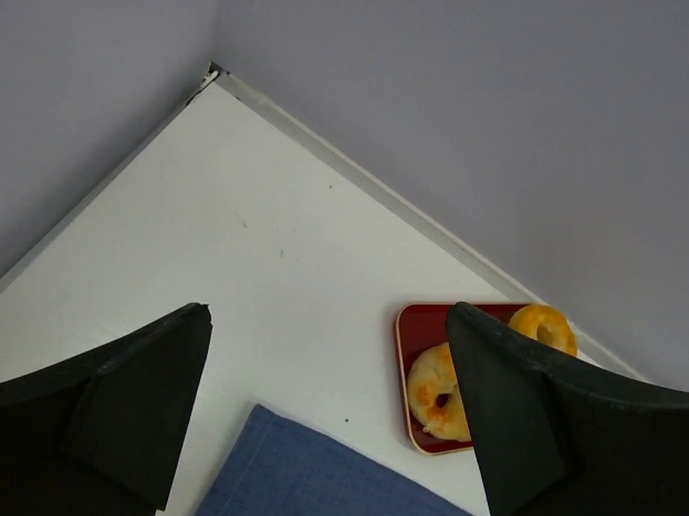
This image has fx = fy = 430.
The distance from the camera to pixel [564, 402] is 7.3 centimetres.
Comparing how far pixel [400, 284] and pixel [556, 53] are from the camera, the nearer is pixel [556, 53].
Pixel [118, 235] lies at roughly 42.0 centimetres from the camera.
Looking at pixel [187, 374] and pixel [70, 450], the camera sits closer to pixel [70, 450].
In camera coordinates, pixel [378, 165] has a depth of 55.8 centimetres.
